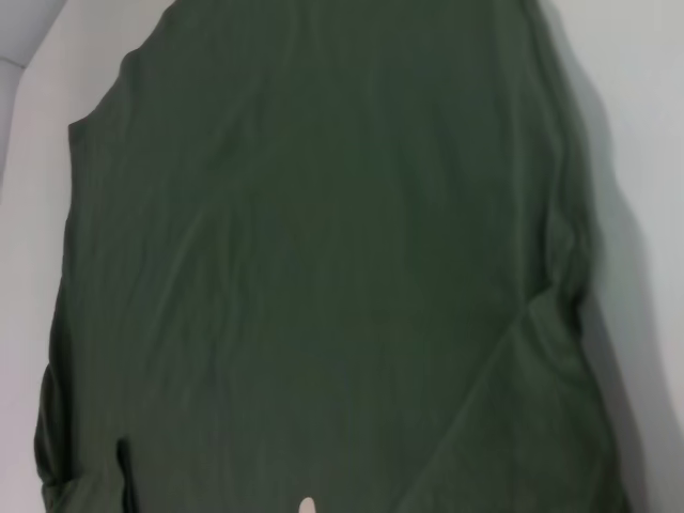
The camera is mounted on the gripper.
Okay, how far behind the surface at (321,57) does the surface at (220,40) sit?
[A] 33mm
[B] 63mm
[C] 119mm
Answer: [C]
What depth would a depth sensor at the camera report for the surface at (304,330)?
[A] 344mm
[B] 720mm
Answer: [A]
what is distance of the surface at (373,445) to the camera
[A] 33mm
[B] 139mm
[C] 67mm
[D] 286mm
Answer: [D]
Quick one: depth of the surface at (269,183)?
[A] 230mm
[B] 129mm
[C] 409mm
[D] 727mm
Answer: [C]
Which of these two is further from the camera: the surface at (79,164), the surface at (528,439)?
[A] the surface at (528,439)
[B] the surface at (79,164)
Answer: [B]
How far would I have to move to get from the surface at (79,164) to the surface at (373,445) in a straight line?
[A] 544mm
[B] 162mm
[C] 89mm
[D] 297mm
Answer: [A]
